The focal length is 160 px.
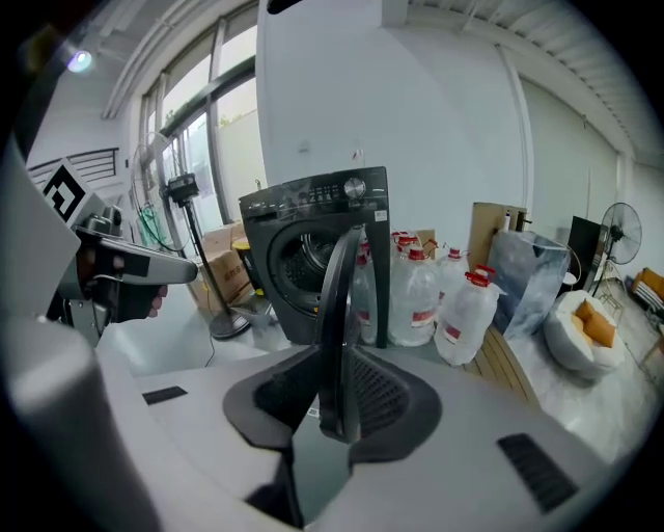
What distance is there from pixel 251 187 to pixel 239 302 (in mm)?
1342

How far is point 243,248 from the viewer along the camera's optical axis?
3.863ft

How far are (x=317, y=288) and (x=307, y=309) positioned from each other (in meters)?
0.118

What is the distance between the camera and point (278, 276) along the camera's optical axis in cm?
72.1

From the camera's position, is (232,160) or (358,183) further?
(232,160)

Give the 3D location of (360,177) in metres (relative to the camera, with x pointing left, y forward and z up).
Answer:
(-0.079, 0.452, 0.282)

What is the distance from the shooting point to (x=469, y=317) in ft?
1.922

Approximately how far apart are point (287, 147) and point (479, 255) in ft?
6.419

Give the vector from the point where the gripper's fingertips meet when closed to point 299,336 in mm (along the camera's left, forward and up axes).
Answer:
(211, 780, -365)

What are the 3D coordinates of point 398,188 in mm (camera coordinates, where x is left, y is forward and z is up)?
(-496, 1107, 613)

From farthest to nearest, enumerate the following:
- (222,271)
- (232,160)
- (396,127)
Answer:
1. (232,160)
2. (222,271)
3. (396,127)

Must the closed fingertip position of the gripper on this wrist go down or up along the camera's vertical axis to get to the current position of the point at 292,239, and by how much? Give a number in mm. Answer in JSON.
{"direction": "up", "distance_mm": 161}

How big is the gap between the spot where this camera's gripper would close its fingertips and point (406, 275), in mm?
630

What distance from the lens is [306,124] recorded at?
101.2 centimetres

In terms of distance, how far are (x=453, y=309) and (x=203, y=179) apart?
9.901ft

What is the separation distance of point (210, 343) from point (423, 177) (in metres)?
2.139

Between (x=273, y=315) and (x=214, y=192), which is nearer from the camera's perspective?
(x=273, y=315)

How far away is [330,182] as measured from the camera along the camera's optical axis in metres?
0.475

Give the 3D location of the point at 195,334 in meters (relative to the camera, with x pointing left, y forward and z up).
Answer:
(1.262, 1.068, -0.607)

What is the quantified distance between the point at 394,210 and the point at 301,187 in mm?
927

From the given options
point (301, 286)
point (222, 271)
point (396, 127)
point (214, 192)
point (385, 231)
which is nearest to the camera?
point (385, 231)

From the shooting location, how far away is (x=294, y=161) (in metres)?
1.168

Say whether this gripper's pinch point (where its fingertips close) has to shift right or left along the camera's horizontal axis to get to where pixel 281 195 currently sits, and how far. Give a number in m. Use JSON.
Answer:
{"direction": "left", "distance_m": 0.189}

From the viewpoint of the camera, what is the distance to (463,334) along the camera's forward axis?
2.028 feet

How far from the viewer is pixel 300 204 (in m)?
0.523

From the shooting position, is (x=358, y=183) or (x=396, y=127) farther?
(x=396, y=127)

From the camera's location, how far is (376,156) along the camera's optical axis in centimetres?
104.0
